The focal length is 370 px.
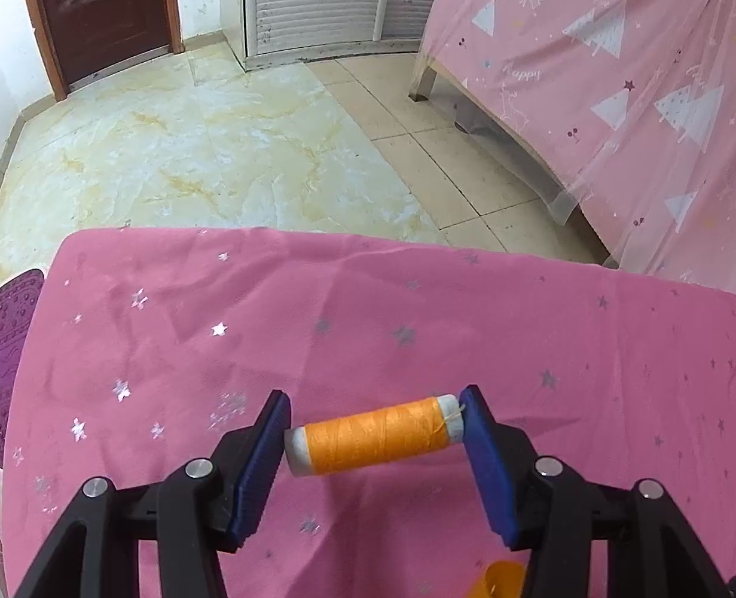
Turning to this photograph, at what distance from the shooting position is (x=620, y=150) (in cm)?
85.9

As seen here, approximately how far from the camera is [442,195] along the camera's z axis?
1287 millimetres

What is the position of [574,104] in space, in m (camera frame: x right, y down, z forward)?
(0.663, -0.632, 0.930)

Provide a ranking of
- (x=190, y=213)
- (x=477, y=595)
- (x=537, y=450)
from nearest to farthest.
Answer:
(x=477, y=595) → (x=537, y=450) → (x=190, y=213)

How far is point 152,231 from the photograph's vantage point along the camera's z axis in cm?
17.8

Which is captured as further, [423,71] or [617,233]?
[423,71]

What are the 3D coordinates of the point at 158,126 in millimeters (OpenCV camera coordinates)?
(-947, -783, 1332)

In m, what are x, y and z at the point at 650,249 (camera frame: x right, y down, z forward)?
(0.829, -0.150, 0.837)

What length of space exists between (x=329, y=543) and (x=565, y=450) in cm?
11.9

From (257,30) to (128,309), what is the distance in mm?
1887

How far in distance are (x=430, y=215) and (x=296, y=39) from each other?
1273mm

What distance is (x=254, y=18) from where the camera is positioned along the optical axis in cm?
134.0

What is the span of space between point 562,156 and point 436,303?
115.1cm

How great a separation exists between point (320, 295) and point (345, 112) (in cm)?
153.4

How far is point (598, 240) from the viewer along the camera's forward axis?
4.314 ft

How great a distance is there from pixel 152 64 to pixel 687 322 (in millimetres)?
2556

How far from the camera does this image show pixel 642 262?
0.869m

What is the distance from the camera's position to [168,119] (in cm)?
135.9

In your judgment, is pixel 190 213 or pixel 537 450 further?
pixel 190 213

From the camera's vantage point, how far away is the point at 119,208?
110.8cm

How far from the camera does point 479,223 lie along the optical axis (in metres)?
1.244

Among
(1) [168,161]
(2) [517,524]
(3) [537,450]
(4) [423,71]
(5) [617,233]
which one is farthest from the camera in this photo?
(4) [423,71]

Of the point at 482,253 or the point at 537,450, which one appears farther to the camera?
the point at 482,253
